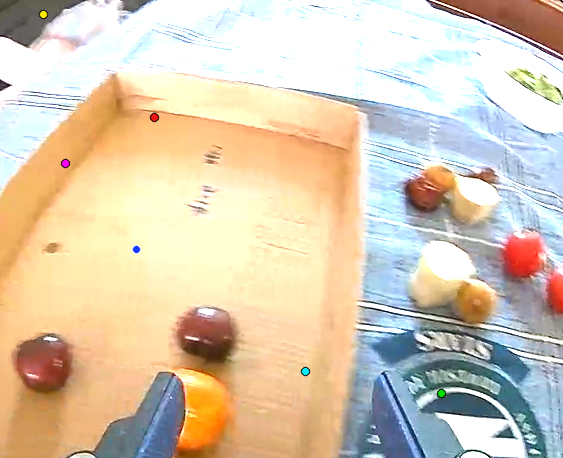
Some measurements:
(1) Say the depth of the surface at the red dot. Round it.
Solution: 33 centimetres
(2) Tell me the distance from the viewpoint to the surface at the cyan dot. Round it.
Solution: 20 centimetres
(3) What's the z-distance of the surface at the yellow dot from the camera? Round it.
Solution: 93 centimetres
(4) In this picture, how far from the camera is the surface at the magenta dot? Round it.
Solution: 27 centimetres
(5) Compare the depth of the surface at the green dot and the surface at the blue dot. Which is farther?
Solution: the surface at the blue dot
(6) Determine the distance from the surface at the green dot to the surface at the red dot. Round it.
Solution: 29 centimetres
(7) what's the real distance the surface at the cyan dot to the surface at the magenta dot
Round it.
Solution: 22 centimetres
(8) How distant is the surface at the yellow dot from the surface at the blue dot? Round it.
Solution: 109 centimetres
